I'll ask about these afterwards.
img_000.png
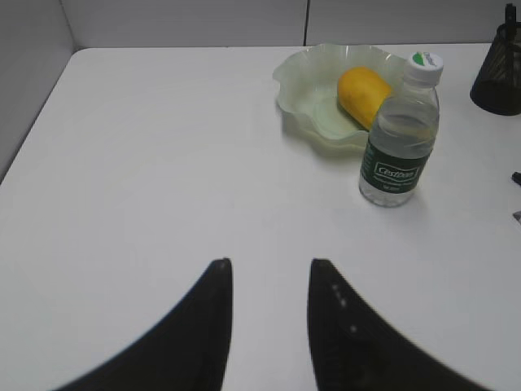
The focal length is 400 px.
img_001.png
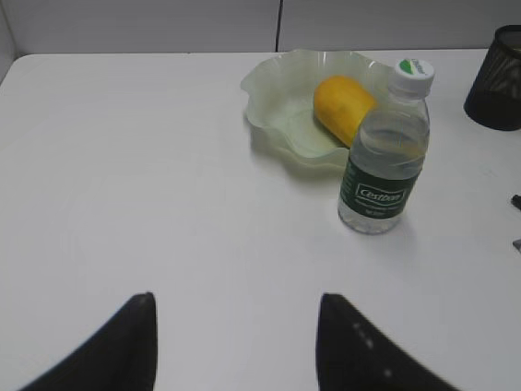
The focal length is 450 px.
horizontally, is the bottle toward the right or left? right
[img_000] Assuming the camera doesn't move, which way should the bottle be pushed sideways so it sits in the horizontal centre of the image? left
